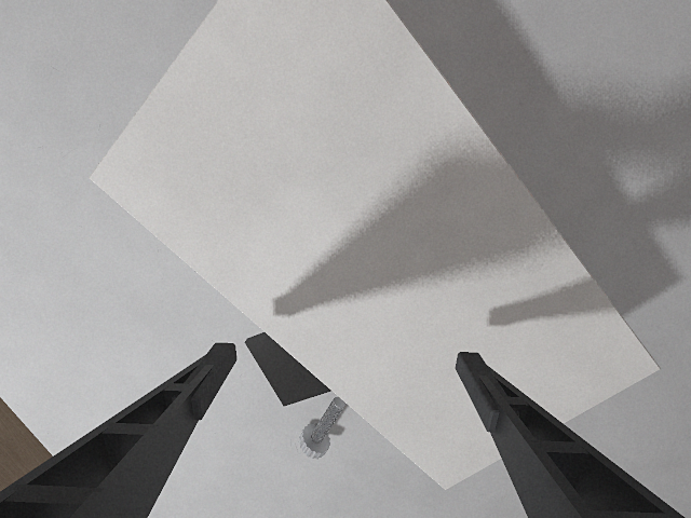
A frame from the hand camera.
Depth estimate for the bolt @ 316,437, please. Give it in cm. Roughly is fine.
The camera is 21 centimetres from the bolt @ 316,437.
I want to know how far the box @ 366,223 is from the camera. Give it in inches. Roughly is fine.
Its depth is about 4 inches.
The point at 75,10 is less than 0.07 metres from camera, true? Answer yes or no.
No.
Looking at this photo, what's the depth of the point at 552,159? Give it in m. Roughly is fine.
The depth is 0.16 metres.
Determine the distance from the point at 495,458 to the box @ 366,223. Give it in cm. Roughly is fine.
Roughly 14 centimetres in a straight line.
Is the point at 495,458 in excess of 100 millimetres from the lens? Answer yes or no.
Yes.
